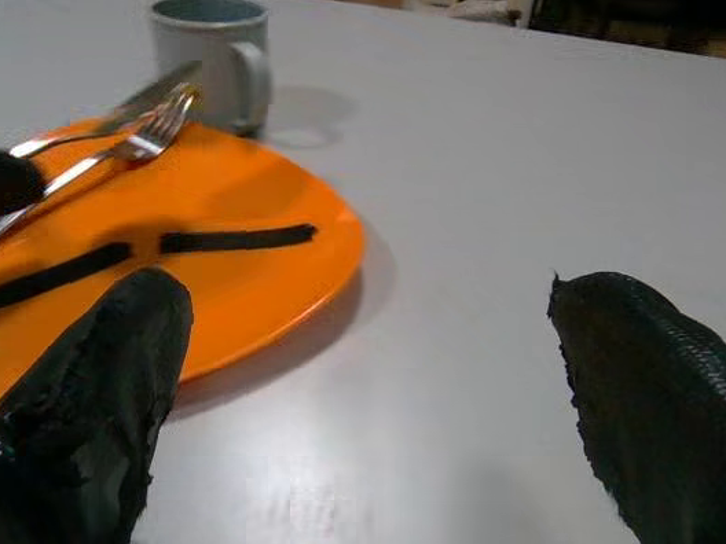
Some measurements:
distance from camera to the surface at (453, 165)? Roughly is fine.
0.38m
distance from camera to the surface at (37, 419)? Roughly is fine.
0.06m
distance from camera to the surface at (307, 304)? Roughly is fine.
0.24m
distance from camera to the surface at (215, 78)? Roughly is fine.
0.35m
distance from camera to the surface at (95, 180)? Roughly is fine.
0.31m
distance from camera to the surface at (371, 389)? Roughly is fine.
0.23m
